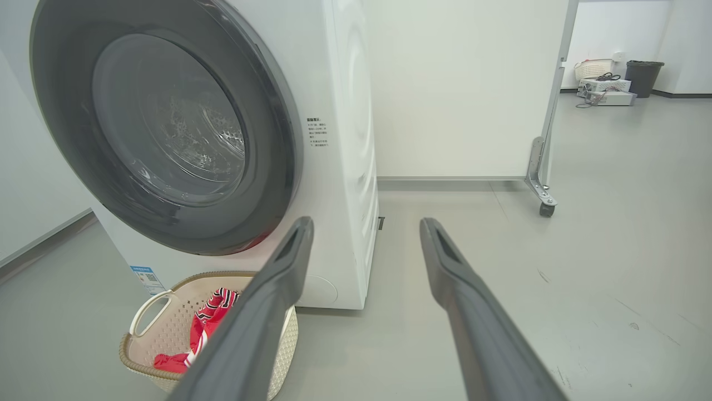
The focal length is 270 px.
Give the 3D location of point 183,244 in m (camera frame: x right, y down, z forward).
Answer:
(-0.316, 0.036, 0.503)

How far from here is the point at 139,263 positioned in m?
0.592

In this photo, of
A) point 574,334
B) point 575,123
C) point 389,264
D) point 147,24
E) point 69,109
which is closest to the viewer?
point 147,24

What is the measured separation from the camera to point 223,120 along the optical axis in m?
0.407

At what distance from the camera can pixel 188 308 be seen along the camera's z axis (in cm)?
55.0

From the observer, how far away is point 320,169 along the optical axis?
411mm

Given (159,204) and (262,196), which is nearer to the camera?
(262,196)

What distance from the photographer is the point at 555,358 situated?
0.476 m

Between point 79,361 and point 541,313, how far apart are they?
95.8cm

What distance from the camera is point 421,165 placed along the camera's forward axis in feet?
3.269

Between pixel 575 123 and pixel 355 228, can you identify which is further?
pixel 575 123

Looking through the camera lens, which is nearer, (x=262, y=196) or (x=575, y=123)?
(x=262, y=196)

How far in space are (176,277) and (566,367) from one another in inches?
30.55

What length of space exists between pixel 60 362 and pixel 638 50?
165.41 inches

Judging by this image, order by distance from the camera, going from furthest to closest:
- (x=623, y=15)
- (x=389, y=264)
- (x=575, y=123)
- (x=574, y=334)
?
(x=623, y=15) → (x=575, y=123) → (x=389, y=264) → (x=574, y=334)

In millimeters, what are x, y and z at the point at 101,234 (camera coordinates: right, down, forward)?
(-945, 35, 999)

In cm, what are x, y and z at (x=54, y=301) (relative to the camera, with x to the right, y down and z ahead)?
(-81.5, 20.6, 70.9)

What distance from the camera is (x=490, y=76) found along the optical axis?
809mm

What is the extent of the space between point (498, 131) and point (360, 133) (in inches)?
22.89

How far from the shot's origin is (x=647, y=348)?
1.519ft

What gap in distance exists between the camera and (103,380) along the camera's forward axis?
50.3 cm

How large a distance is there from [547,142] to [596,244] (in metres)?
0.369

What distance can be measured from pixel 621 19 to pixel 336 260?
3591mm
